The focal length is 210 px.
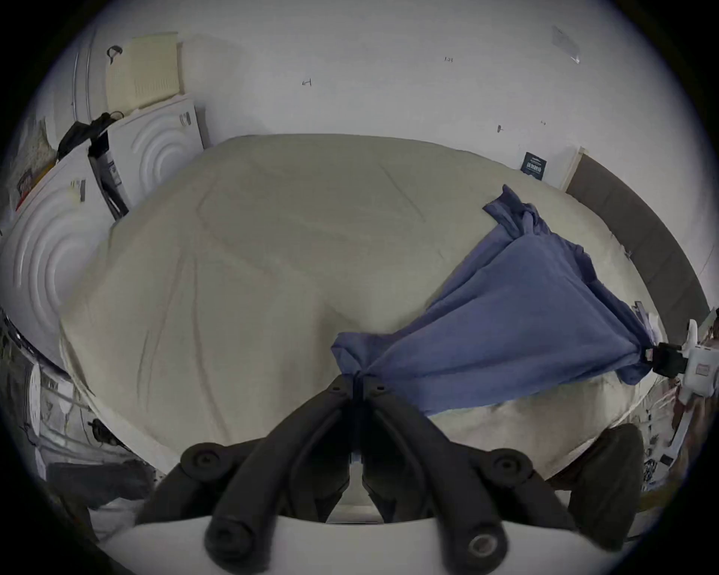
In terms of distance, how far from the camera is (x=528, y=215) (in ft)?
1.112

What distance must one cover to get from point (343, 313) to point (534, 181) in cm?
114.6

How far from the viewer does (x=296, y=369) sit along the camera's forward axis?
17.4 cm

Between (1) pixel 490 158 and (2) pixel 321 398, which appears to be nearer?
(2) pixel 321 398

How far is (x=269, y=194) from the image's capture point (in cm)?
35.9

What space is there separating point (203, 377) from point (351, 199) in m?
0.342

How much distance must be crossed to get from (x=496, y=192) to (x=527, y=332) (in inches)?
19.12

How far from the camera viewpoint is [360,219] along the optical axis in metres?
0.317

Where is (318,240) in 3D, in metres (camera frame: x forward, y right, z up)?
(0.280, -0.056, 0.065)

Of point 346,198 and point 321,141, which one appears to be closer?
point 346,198

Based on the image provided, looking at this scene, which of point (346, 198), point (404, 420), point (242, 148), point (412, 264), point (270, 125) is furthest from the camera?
point (270, 125)

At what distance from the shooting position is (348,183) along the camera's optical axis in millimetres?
396

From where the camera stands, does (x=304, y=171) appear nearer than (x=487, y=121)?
Yes

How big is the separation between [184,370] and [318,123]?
3.625ft

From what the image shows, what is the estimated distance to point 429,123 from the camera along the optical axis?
0.777m

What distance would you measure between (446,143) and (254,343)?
1.146 meters

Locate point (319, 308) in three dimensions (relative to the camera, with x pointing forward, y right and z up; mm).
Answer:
(215, -42, -20)

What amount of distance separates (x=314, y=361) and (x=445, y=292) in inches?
6.30

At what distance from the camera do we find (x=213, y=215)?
0.317 m

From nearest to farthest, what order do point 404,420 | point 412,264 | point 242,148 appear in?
point 404,420 < point 412,264 < point 242,148

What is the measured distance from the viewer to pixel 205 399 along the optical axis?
0.143 m

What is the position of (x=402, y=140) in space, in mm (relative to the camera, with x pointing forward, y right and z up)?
(786, 186, 662)

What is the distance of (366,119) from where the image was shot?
2.613 feet
